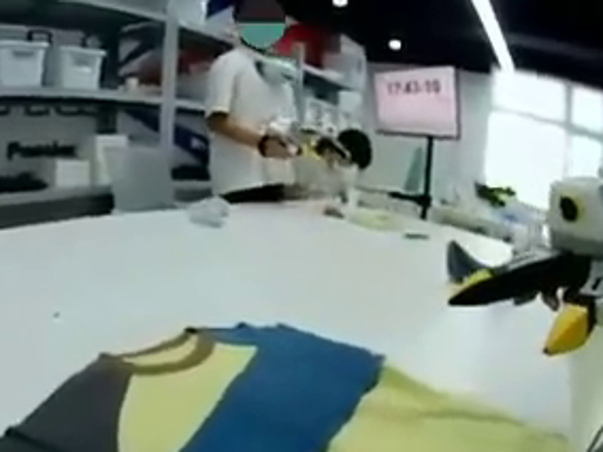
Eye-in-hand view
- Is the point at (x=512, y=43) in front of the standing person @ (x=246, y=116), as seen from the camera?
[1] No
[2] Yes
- [1]
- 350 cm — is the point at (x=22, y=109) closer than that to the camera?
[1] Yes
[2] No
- [1]
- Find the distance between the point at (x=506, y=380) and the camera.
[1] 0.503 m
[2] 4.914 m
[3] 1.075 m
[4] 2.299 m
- [1]
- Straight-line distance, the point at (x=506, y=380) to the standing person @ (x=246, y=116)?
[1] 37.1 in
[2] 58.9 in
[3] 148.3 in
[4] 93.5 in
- [2]
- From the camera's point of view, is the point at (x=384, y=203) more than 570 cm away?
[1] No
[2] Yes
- [1]
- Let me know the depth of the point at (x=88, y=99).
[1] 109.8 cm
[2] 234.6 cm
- [2]
